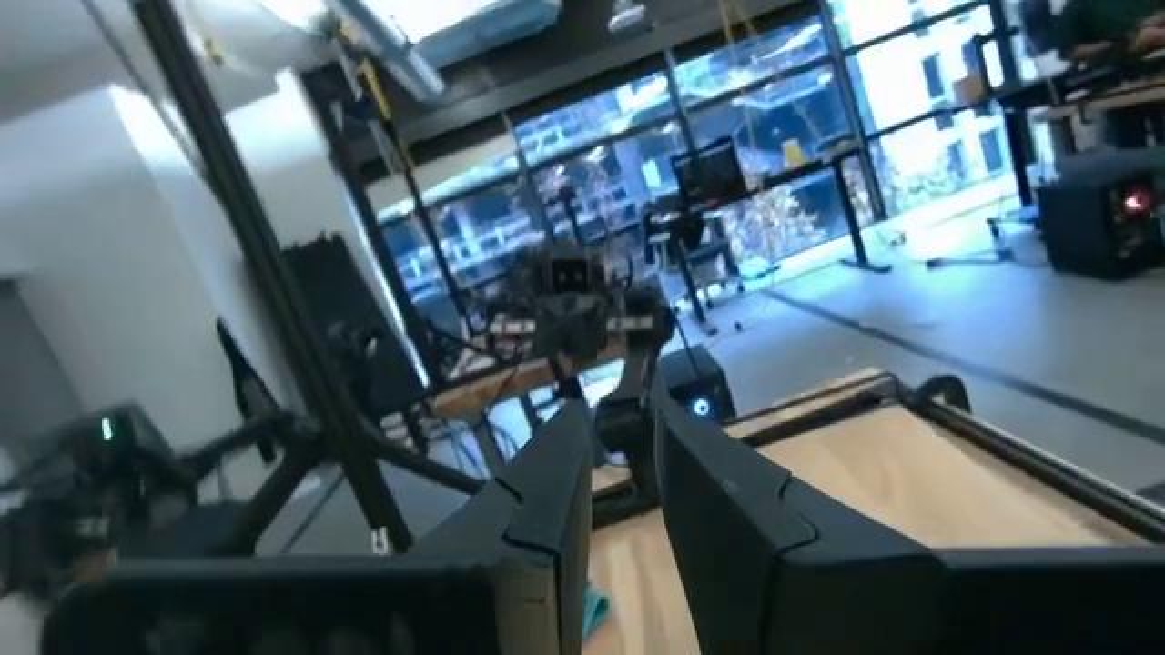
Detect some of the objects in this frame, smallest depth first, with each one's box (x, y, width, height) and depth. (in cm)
- standing desk: [584, 371, 563, 284]; 45.7 cm
- teal cloth: [582, 582, 28, 60]; 63.8 cm
- black computer tower: [1038, 171, 127, 109]; 317.8 cm
- standing desk: [1030, 51, 135, 105]; 364.6 cm
- black monitor: [672, 136, 76, 73]; 471.1 cm
- black monitor: [650, 191, 34, 22]; 476.8 cm
- black office chair: [641, 196, 91, 130]; 479.4 cm

